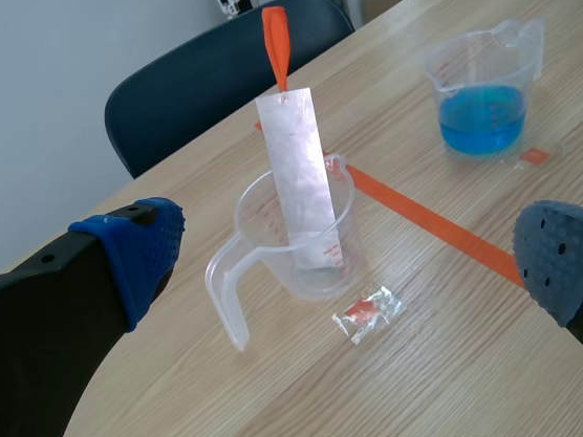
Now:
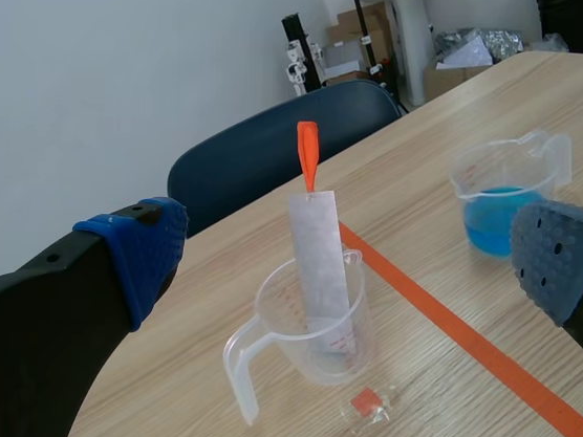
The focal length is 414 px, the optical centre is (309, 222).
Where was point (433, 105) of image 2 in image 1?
[385, 17]
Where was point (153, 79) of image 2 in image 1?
[66, 10]
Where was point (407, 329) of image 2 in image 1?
[393, 236]
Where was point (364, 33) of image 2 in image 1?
out of view
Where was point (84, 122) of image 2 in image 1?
out of view
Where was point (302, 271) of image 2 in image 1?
[280, 184]
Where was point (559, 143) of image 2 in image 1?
[533, 30]
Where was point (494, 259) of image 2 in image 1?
[472, 159]
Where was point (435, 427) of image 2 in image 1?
[436, 323]
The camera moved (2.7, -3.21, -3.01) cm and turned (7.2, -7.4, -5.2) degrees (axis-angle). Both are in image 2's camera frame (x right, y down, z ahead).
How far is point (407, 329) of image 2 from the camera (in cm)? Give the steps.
Same point in image 1: (393, 236)
Lens distortion: small
Without the rotation = (393, 236) rotated by (-7.2, 7.4, 5.2) degrees = (448, 301)
Parallax in x = 448 − 407 = 41 px
Pixels from centre = 448 − 309 = 139 px
Depth = (focal length × move right − pixels from centre × move ahead) ÷ parallax = (414 × 2.7 − 139 × (-3.01)) ÷ 41 = (1117.8 − (-418.39)) ÷ 41 = 1536.19 ÷ 41 = 37.5 cm
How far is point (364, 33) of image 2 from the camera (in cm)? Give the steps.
Same point in image 1: out of view, so can't triangulate
Depth by eye ≈ 185.5 cm
